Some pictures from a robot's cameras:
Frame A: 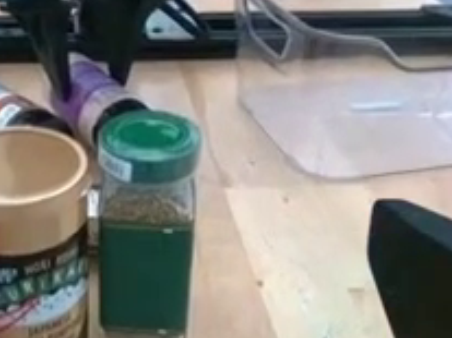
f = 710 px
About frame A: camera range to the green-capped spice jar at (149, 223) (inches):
11.9
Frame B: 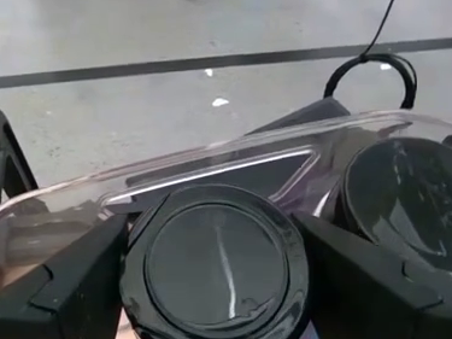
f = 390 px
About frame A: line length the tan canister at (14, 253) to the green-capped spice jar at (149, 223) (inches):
2.6
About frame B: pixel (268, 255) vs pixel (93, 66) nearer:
pixel (268, 255)
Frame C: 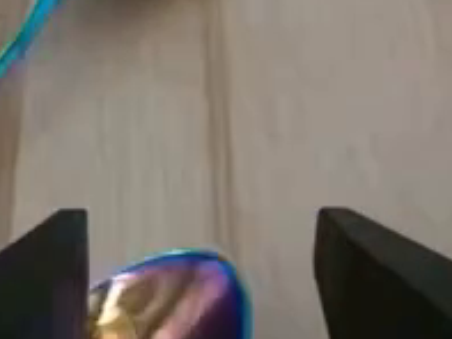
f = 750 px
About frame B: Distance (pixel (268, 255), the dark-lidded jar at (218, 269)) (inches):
0.4
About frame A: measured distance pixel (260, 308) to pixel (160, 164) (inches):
4.8
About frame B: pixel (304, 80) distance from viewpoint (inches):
61.8
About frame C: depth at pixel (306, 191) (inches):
6.1
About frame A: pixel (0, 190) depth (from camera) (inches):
10.5
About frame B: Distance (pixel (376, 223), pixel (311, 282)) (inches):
0.9
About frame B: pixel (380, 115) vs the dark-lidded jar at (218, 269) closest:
dark-lidded jar at (218, 269)
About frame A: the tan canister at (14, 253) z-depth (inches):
10.1
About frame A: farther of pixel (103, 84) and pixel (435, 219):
pixel (103, 84)
